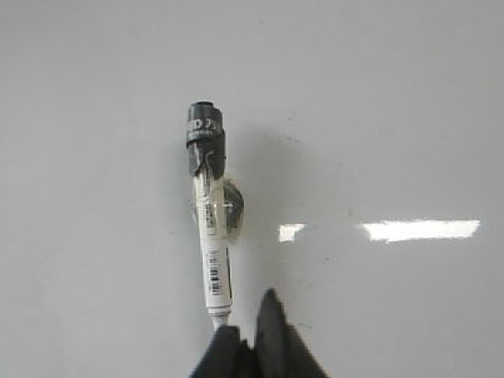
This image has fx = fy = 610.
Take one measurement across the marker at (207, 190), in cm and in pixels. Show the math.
Physical span ≈ 12.3 cm
Endpoints: (203, 101), (214, 326)
Span in pixels = √((214 − 203)² + (326 − 101)²) = 225 px
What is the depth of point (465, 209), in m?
0.363
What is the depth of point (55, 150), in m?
0.357
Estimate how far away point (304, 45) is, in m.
0.370
